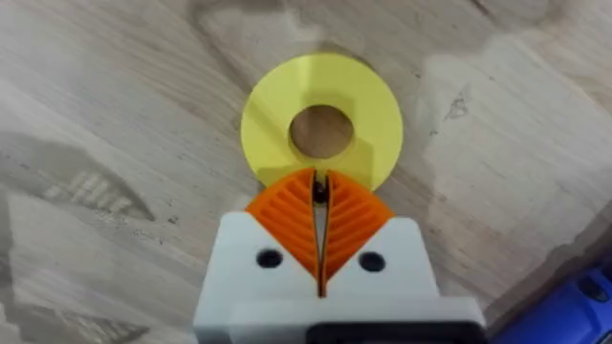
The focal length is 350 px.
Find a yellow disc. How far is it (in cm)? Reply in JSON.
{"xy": [323, 77], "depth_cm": 18.2}
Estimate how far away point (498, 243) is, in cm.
23.2
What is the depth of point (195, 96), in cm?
20.2
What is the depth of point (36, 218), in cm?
23.6
